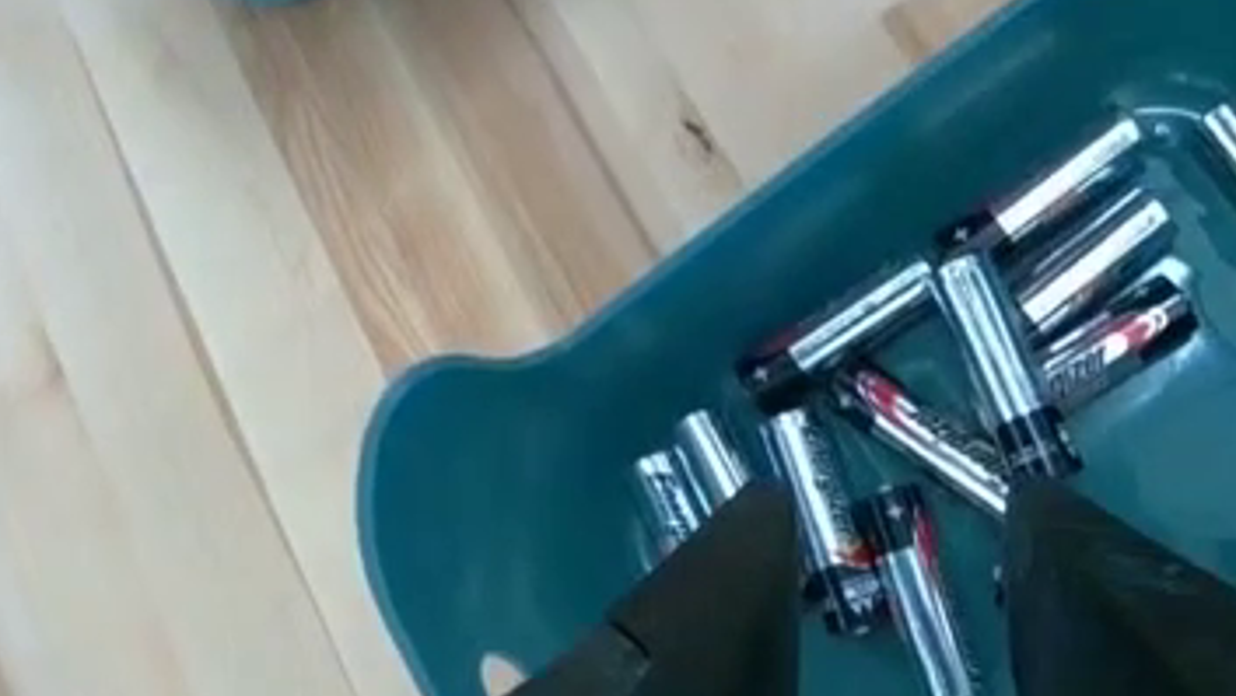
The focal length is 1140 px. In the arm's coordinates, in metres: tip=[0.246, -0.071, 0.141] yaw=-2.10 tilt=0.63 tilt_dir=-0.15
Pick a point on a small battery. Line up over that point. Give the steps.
Small battery: at (891, 515)
Going straight down, the gripper lands at: (1012, 572)
Gap right in the image ≈ -0.024 m
Gap up in the image ≈ 0.013 m
Image right, in the arm's axes = (cos(yaw), sin(yaw)) = (cos(-2.10), sin(-2.10)) = (-0.505, -0.863)
Image up, in the arm's axes = (-sin(yaw), cos(yaw)) = (0.863, -0.505)
Move = gap right · image right + gap up · image up = -0.024 · (-0.505, -0.863) + 0.013 · (0.863, -0.505) = (0.023, 0.014) m
Target = tip + move = (0.246, -0.071) + (0.023, 0.014) = (0.269, -0.057) m
Distance to move = √(0.023² + 0.014²) = 0.027 m
Lined up already (within 0.02 m)? 0.027 ≥ 0.02, so no
